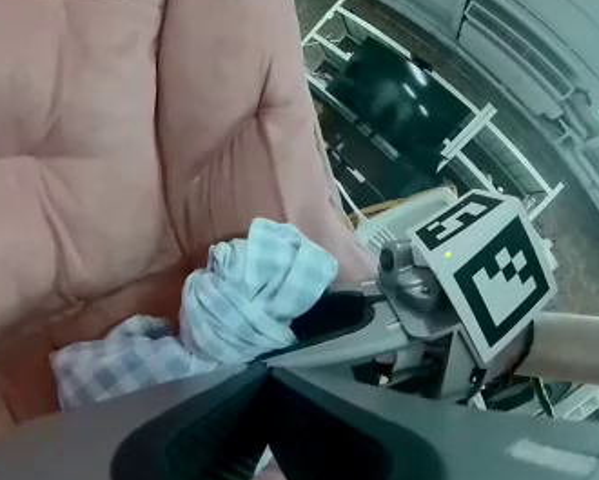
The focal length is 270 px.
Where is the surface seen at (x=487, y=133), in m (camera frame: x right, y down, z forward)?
(1.954, -1.069, 2.482)

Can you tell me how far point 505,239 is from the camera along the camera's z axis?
0.441 ft

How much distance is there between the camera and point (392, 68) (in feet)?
8.170

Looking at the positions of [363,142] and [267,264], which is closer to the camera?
[267,264]

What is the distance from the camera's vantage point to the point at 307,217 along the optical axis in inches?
11.90

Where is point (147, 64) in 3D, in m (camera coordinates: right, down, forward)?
(-0.151, -0.181, 0.225)

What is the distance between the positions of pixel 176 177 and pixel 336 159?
9.250ft

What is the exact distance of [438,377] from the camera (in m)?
0.148

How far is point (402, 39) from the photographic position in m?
2.972

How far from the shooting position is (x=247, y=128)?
29.9 centimetres

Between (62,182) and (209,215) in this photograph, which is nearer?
(62,182)

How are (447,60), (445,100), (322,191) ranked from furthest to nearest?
(447,60)
(445,100)
(322,191)

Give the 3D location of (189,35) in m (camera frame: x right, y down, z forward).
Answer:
(-0.114, -0.223, 0.240)

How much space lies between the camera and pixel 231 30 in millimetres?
254

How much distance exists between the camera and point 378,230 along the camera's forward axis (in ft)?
3.813

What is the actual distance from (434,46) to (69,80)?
4.018m

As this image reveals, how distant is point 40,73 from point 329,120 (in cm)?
311.4

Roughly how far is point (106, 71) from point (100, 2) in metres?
0.068

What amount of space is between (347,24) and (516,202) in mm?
3739

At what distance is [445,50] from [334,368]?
404.7 centimetres

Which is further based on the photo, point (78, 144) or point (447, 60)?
point (447, 60)

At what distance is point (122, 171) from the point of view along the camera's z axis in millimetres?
225

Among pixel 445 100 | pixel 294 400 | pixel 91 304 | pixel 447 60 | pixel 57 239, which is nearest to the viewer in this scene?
pixel 294 400
